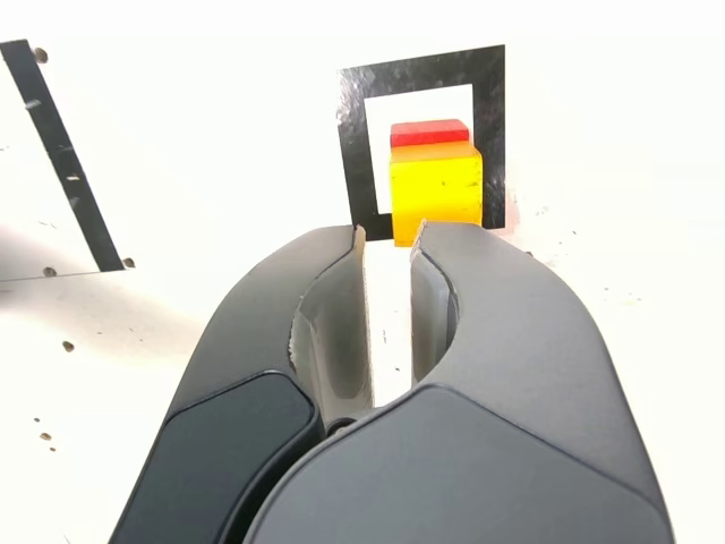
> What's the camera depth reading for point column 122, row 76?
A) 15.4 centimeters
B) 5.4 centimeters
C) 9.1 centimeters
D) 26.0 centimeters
D) 26.0 centimeters
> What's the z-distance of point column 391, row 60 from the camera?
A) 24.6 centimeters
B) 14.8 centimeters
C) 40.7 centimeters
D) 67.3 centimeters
A) 24.6 centimeters
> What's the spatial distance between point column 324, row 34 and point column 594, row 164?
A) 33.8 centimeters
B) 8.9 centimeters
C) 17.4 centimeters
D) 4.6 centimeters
C) 17.4 centimeters
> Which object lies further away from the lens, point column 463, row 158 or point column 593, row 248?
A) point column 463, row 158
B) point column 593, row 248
B) point column 593, row 248
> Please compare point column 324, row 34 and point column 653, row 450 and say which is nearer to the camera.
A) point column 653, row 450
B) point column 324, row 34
B) point column 324, row 34
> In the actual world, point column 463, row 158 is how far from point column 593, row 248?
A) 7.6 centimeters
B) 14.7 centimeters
B) 14.7 centimeters
